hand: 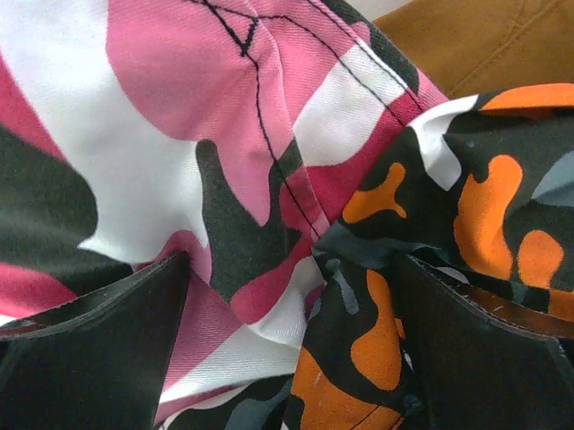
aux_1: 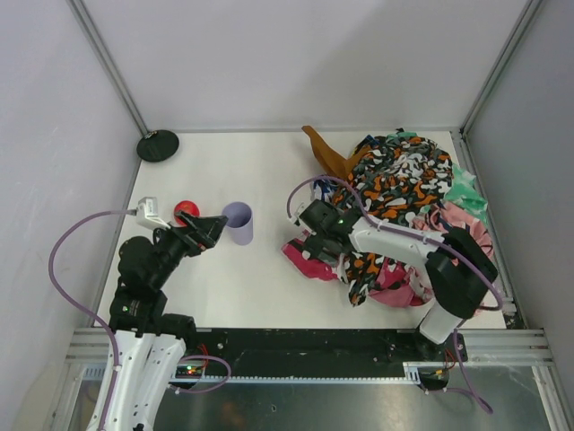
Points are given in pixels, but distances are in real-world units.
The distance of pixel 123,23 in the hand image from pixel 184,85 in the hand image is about 0.025m.
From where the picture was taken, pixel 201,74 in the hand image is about 0.122m away.
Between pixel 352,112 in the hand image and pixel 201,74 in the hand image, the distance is 0.055m.
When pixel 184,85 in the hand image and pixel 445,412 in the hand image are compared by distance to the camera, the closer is pixel 445,412 in the hand image.
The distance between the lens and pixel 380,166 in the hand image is 0.128m.
